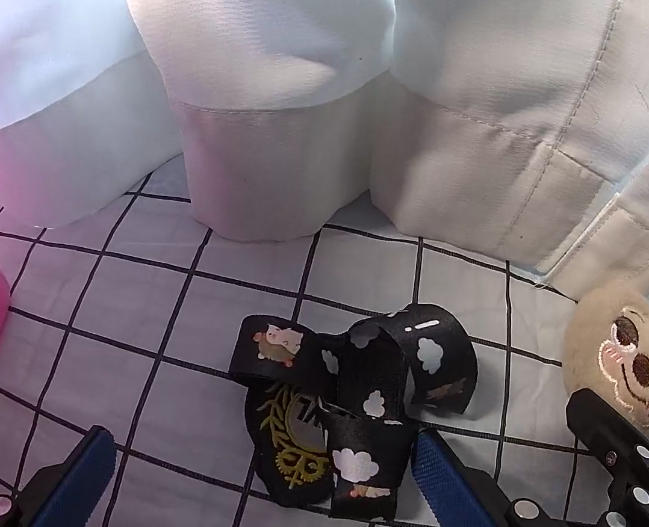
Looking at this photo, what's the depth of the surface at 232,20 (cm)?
Its depth is about 7.2 centimeters.
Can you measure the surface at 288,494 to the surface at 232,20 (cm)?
approx 14.1 centimeters
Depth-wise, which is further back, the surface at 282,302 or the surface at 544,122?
The surface at 282,302 is deeper.
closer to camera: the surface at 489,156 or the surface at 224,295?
The surface at 489,156 is closer to the camera.
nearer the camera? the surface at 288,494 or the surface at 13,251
the surface at 288,494
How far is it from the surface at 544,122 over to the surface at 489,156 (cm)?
2.3 centimeters or so.
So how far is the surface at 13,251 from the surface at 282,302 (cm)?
Close to 15.0 centimeters.
